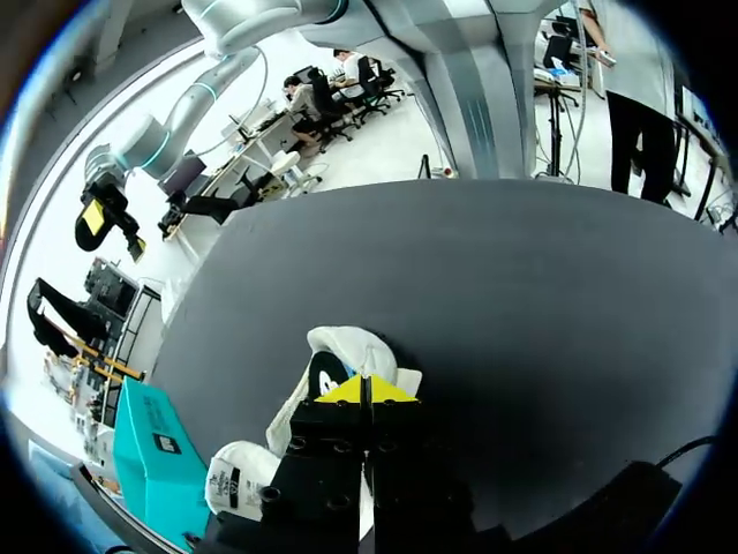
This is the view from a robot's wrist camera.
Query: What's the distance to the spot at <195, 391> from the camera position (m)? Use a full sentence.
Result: The spot at <195, 391> appears at a camera distance of 0.399 m.
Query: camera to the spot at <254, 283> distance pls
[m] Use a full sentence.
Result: The distance between the lens and the spot at <254, 283> is 0.487 m.
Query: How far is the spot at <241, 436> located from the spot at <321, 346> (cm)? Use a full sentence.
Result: The spot at <241, 436> and the spot at <321, 346> sit about 28.0 cm from each other.
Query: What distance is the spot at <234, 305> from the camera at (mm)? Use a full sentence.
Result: Measured from the camera, the spot at <234, 305> is 481 mm away.
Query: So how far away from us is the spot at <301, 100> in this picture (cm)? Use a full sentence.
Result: The z-distance from the camera to the spot at <301, 100> is 241.8 cm.
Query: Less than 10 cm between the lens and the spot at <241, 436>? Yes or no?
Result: No.
